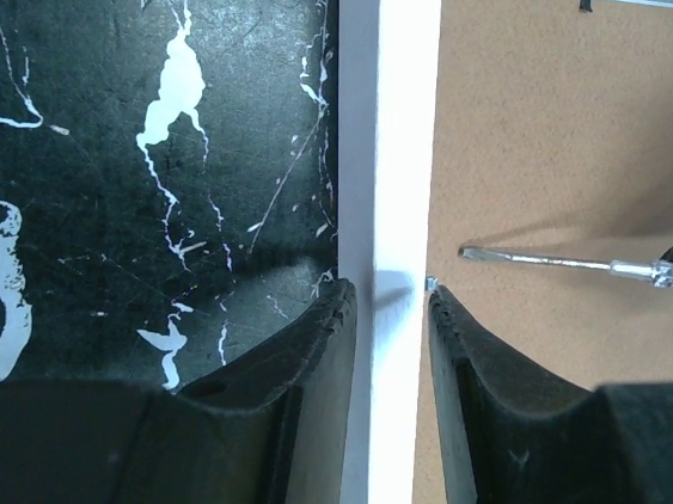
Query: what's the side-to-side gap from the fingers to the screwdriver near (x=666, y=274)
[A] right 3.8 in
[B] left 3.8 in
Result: A
